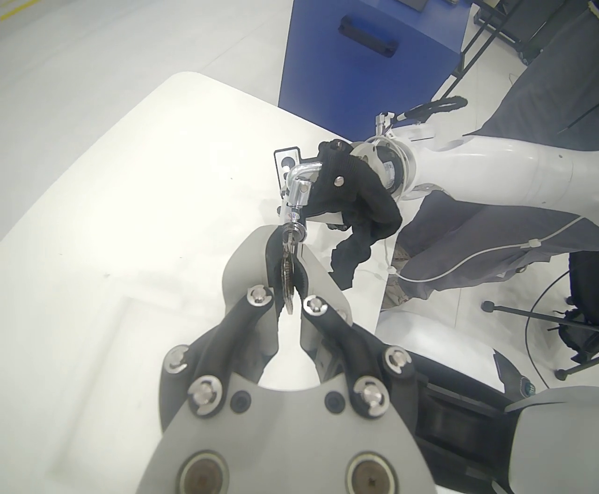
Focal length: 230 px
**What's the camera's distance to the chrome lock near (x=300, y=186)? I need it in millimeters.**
About 137 mm.

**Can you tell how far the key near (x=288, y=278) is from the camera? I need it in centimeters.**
About 12.4 cm.

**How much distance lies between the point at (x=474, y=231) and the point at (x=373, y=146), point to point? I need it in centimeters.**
About 53.3 cm.

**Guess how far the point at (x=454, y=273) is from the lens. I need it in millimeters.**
About 685 mm.

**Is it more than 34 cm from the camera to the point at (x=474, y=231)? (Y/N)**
Y.

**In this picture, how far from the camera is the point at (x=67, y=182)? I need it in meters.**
About 0.357 m.

